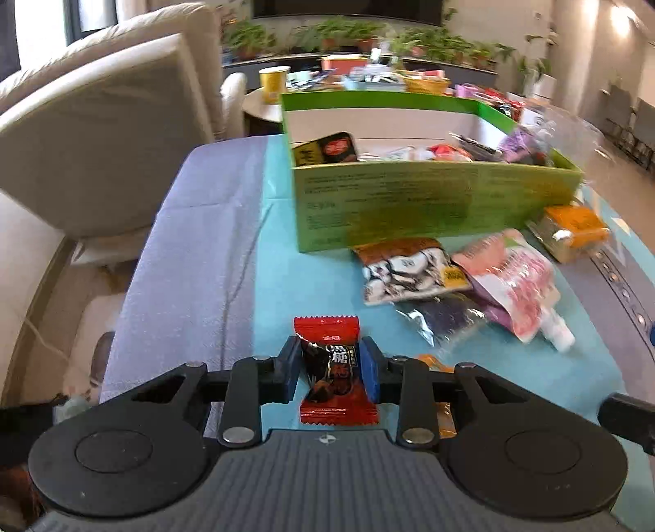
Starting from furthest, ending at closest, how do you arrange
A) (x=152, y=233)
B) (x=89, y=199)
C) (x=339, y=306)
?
(x=89, y=199) > (x=152, y=233) > (x=339, y=306)

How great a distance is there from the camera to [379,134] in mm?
360

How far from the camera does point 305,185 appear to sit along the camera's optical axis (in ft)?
0.592

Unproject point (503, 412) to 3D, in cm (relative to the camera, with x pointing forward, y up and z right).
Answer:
(6.2, -3.4, 4.4)

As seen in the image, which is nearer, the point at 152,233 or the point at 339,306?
the point at 339,306

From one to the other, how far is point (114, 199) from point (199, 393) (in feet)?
2.346

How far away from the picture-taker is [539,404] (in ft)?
0.204

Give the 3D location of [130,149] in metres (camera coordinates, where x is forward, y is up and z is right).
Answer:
(0.462, 0.240, -0.373)

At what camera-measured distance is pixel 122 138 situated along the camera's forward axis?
0.426 m

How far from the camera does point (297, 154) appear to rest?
0.253m

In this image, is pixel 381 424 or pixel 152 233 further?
pixel 152 233

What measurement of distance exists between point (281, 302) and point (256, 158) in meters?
0.210

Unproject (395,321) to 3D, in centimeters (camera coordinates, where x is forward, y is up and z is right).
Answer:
(18.0, -2.7, 4.1)

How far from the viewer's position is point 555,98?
2647mm

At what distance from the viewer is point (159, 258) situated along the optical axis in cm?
21.9

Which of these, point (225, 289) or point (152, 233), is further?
point (152, 233)

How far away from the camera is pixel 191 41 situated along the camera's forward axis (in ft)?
1.249

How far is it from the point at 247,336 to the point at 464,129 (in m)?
0.390

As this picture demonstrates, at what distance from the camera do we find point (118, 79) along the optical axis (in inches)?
12.15

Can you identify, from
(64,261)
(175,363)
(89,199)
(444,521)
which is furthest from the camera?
(64,261)

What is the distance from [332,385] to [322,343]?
0.070 ft

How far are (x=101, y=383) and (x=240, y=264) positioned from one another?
74.4 cm

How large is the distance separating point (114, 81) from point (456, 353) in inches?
21.27
